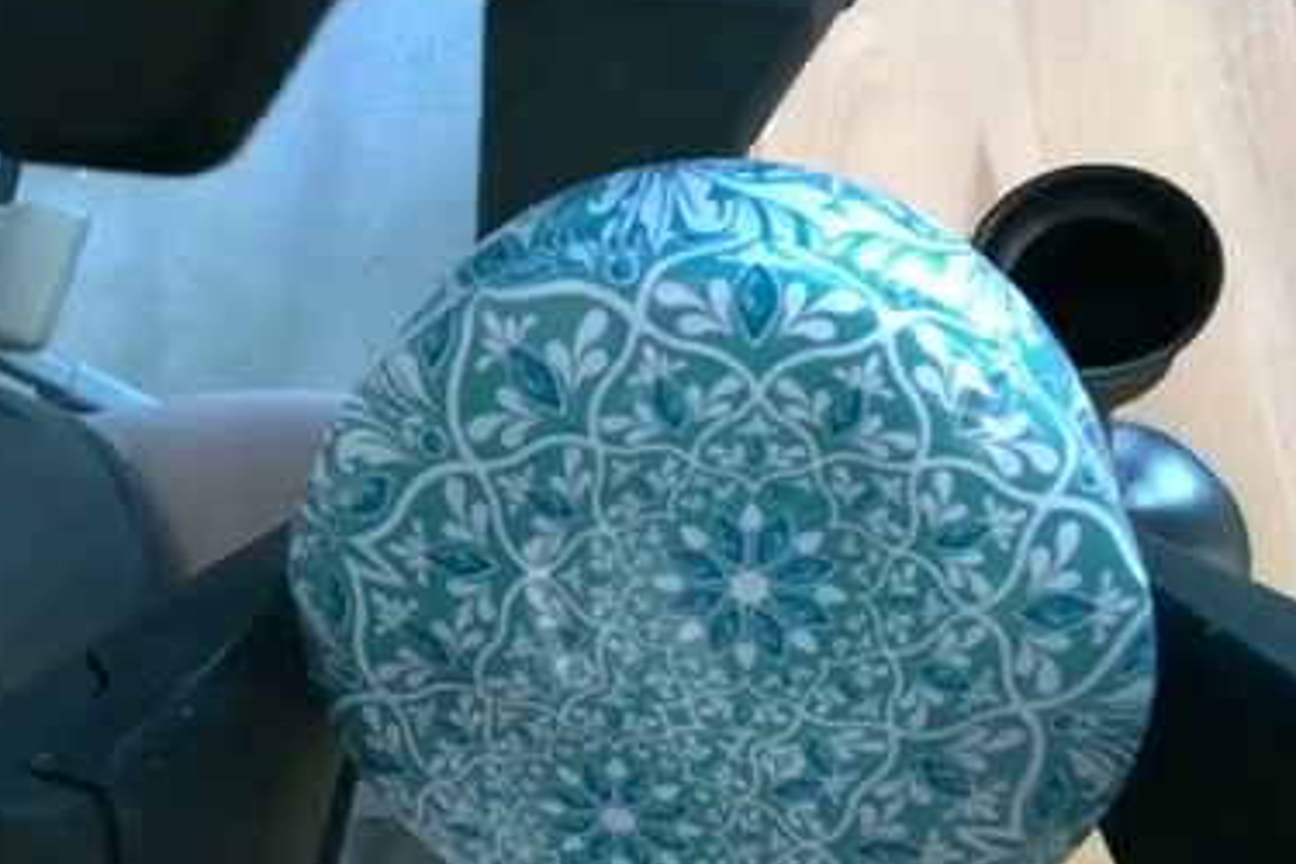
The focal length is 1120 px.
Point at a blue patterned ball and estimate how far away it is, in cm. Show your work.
Pixel: (717, 578)
Opposite edges: (325, 688), (1108, 462)
Apparent size = √((1108 − 325)² + (688 − 462)²) = 815 px
True size ≈ 6.0 cm
Distance from the camera = focal length × true size / apparent size = 1120 × 6.0 / 815 = 8.2 cm
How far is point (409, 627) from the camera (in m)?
0.083
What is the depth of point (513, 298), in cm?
7.5
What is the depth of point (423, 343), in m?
0.078
